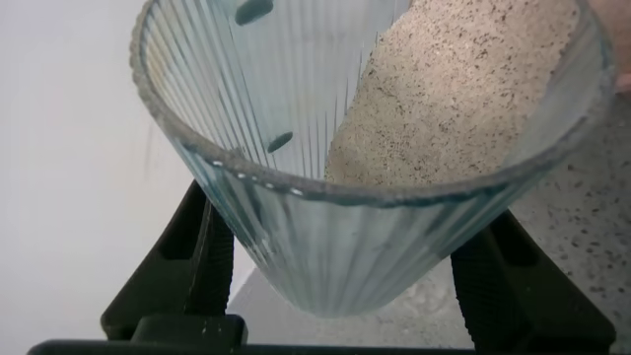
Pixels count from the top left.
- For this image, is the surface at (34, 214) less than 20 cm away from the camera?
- No.
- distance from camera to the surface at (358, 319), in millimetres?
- 352 mm.
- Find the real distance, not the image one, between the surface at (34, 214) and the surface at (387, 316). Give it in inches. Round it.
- 17 in.
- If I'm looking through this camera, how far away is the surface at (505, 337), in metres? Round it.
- 0.07 m.
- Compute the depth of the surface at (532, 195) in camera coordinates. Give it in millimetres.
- 200 mm.
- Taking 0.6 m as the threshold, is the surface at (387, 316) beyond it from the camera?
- No.
